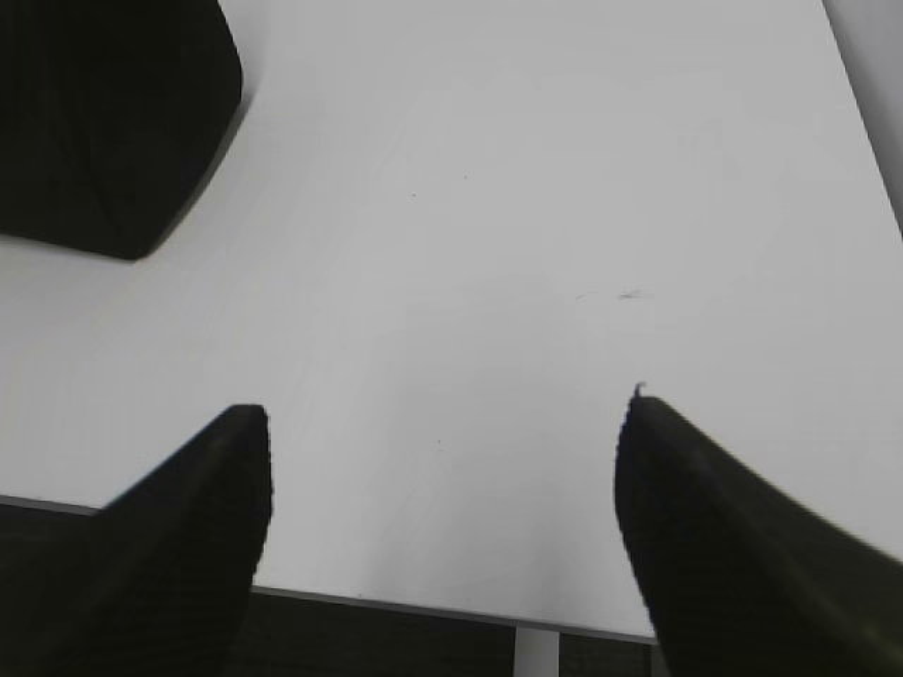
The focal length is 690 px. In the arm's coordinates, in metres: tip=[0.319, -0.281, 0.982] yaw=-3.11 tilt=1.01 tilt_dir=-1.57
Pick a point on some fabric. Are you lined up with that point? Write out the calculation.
Fabric: at (123, 90)
Spot straight below the gripper: (415, 630)
Offset right in the image ~ -0.137 m
Offset up in the image ~ 0.213 m
Image right, in the arm's axes = (cos(yaw), sin(yaw)) = (cos(-3.11), sin(-3.11)) = (-1.000, -0.032)
Image up, in the arm's axes = (-sin(yaw), cos(yaw)) = (0.032, -1.000)
Move = offset right * image right + offset up * image up = -0.137 * (-1.000, -0.032) + 0.213 * (0.032, -1.000) = (0.144, -0.209) m
Target = tip + move = (0.319, -0.281) + (0.144, -0.209) = (0.463, -0.490) m
Distance to move = sqrt(0.144**2 + (-0.209)**2) = 0.254 m
Lined up (within 0.02 m)? 0.254 >= 0.02, so no
